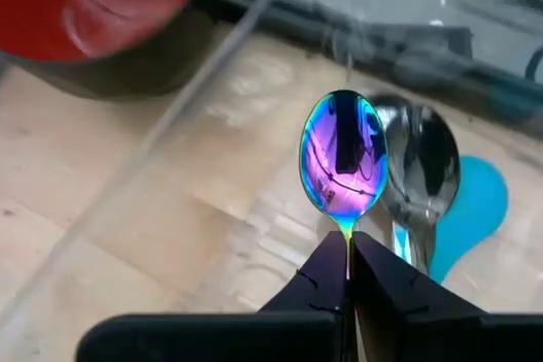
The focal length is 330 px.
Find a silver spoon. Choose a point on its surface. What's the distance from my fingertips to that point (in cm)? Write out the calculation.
Where the fingertips would meet: pixel (345, 244), depth ≈ 10.9 cm
Silver spoon: pixel (422, 153), depth ≈ 15.1 cm
Forward = object depth - fingertip depth = 15.1 - 10.9 = 4.2 cm
Right of the fingertips ≈ 3.9 cm
Down from the fingertips ≈ -3.4 cm
Straight-line distance = √(forward² + right² + down²) = √(4.2² + 3.9² + (-3.4)²) = 6.7 cm
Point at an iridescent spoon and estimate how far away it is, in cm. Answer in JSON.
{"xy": [343, 159], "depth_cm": 10.8}
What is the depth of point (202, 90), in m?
0.206
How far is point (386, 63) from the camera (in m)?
0.193
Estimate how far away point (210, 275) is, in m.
0.171
